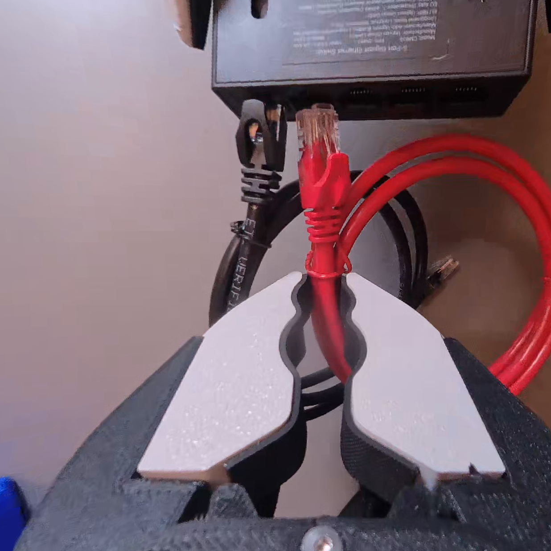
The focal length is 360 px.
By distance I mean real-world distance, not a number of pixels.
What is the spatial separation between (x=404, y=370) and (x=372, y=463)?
0.02 metres

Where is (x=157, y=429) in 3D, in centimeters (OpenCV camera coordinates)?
(-2.2, 3.1, 7.2)

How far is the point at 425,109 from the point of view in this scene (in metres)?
0.11

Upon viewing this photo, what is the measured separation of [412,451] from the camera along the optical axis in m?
0.06

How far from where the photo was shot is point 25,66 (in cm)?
20.9

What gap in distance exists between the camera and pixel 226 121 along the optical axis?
205 mm

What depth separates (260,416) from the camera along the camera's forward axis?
0.07m

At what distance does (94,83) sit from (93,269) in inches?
3.74

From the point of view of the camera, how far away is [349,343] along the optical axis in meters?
0.10

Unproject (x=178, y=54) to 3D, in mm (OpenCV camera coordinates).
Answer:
(-46, -112, 205)

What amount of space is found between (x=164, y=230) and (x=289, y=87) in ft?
0.42

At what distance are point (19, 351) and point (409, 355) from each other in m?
0.22

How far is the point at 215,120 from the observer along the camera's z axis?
20.5cm

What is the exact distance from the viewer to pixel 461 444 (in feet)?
0.20

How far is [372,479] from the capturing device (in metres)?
0.07

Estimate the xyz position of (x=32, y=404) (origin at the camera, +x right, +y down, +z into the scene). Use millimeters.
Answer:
(-132, 74, 218)
